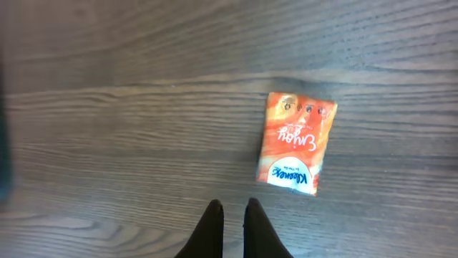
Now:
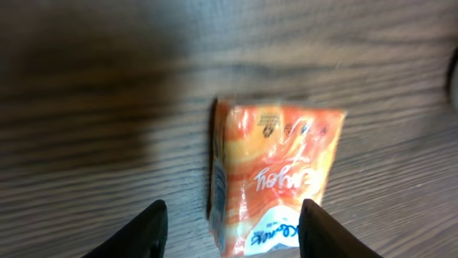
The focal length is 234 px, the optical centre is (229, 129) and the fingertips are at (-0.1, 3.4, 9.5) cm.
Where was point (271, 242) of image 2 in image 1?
[287, 182]
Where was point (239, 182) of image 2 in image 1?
[268, 130]
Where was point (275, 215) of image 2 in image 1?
[291, 163]
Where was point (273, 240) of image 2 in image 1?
[289, 181]
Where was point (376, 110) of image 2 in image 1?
[397, 120]
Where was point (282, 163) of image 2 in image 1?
[295, 126]
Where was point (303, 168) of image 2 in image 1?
[308, 133]
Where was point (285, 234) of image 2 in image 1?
[297, 181]
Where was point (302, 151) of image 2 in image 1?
[307, 122]
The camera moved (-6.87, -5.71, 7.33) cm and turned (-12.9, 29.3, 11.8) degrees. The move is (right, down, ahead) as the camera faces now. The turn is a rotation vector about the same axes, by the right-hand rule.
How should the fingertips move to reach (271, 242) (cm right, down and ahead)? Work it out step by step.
In image 1: (287, 182)
Lens distortion: small
Without the rotation = (287, 182) rotated by (12.9, -29.3, -11.8) degrees = (169, 127)
Shift in y = 127 − 242 = -115 px
Pixels from centre = 127 − 129 = -2 px
Depth = (focal length × move down − pixels from centre × move ahead) ÷ shift = (234 × (-5.71) − (-2) × 7.33) ÷ (-115) = (-1336.14 − (-14.66)) ÷ (-115) = -1321.48 ÷ (-115) = 11.5 cm
Right of the camera = (x − centre x) × depth ÷ focal length = (271 − 229) × 11.5 ÷ 234 = 2.1 cm
Down from the camera = (y − centre y) × depth ÷ focal length = (242 − 129) × 11.5 ÷ 234 = 5.6 cm
From the fingertips = (right, down, depth) − fingertips = (2.1, 5.6, 11.5) − (-0.1, 3.4, 9.5) = (2.2, 2.2, 2.0) cm
If I closed now, would that point be between the fingertips? no
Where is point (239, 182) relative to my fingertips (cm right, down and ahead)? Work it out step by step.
In image 1: (268, 130)
Lens distortion: small
Without the rotation = (268, 130) rotated by (12.9, -29.3, -11.8) degrees = (138, 79)
Shift in y = 79 − 182 = -103 px
Pixels from centre = 79 − 129 = -50 px
Depth = (focal length × move down − pixels from centre × move ahead) ÷ shift = (234 × (-5.71) − (-50) × 7.33) ÷ (-103) = (-1336.14 − (-366.5)) ÷ (-103) = -969.64 ÷ (-103) = 9.4 cm
Right of the camera = (x − centre x) × depth ÷ focal length = (239 − 229) × 9.4 ÷ 234 = 0.4 cm
Down from the camera = (y − centre y) × depth ÷ focal length = (182 − 129) × 9.4 ÷ 234 = 2.1 cm
From the fingertips = (right, down, depth) − fingertips = (0.4, 2.1, 9.4) − (-0.1, 3.4, 9.5) = (0.5, -1.3, -0.1) cm
If I closed now, would that point be between the fingertips? maybe
